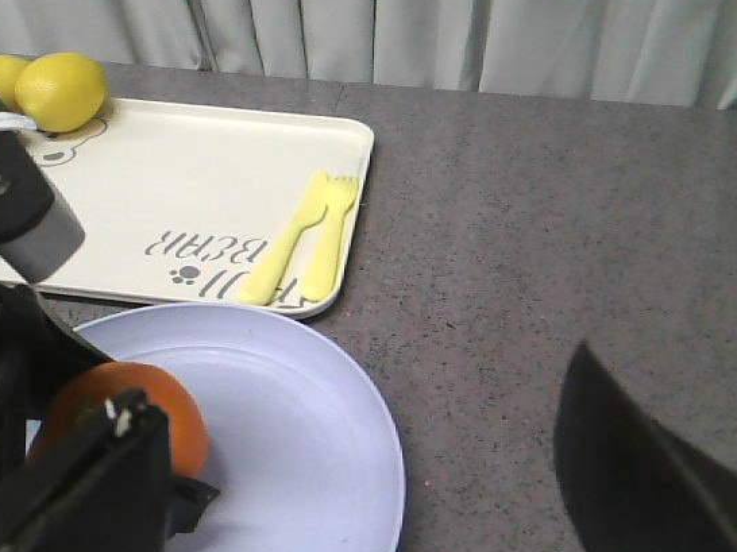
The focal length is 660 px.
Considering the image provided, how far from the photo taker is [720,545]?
7.0 cm

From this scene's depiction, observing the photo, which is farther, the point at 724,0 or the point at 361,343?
the point at 724,0

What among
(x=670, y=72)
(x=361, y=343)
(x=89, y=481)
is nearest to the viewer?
(x=89, y=481)

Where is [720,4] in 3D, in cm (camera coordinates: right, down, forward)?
(32.3, -25.0, 62.0)

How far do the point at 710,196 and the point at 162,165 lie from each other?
0.455 m

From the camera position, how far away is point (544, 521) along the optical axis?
331 mm

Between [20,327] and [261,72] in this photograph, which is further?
[261,72]

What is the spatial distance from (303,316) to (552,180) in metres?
0.270

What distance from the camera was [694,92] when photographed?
67.7cm

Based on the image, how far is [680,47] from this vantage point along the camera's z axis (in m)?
0.646

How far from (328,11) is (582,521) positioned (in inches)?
25.01

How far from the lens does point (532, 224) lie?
51.8 cm

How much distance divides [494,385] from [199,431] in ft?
0.577

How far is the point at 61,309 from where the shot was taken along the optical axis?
423 millimetres

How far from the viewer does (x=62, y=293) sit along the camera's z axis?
428 millimetres

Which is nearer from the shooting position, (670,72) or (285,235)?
(285,235)

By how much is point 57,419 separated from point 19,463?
4.5cm

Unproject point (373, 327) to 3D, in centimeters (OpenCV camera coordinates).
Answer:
(0.3, 3.3, 42.6)

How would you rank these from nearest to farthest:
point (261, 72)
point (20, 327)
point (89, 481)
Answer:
point (89, 481), point (20, 327), point (261, 72)

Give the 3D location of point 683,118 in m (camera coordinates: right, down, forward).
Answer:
(0.309, -0.156, 0.665)

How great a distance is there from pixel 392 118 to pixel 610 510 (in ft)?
1.893

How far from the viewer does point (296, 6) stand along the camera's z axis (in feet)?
2.184

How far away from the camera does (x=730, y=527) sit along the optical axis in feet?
0.237
